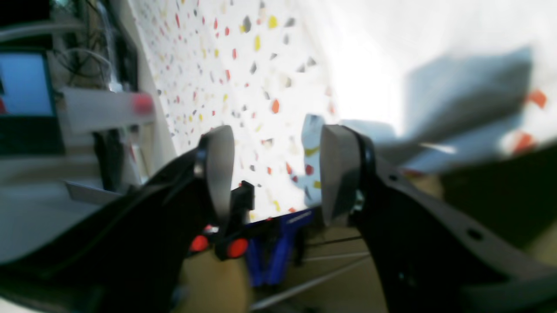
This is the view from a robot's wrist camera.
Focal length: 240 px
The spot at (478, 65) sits 10.2 centimetres from the camera.
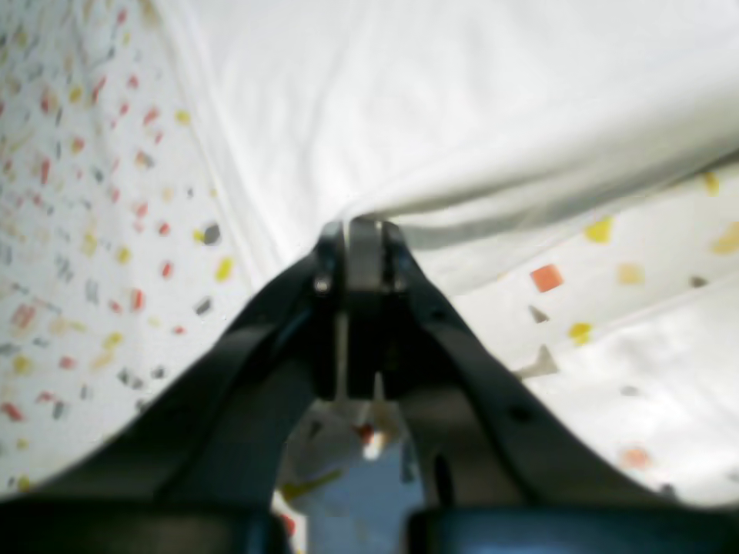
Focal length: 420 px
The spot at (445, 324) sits 8.3 centimetres from the camera.
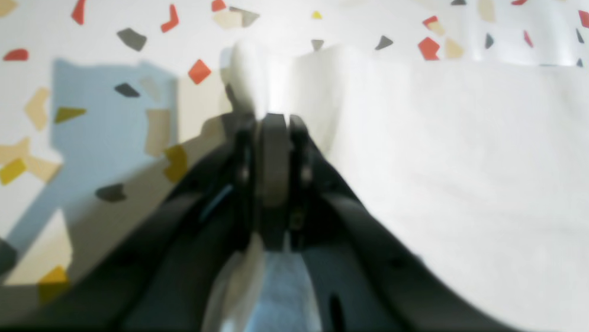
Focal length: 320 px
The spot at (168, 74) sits 13.4 centimetres from the camera.
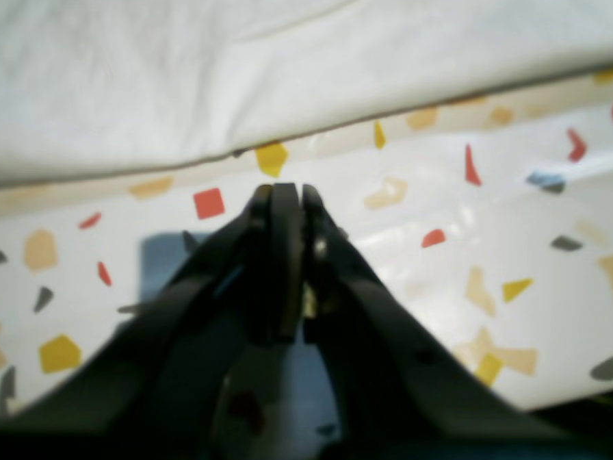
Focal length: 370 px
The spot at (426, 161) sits 14.2 centimetres from the camera.
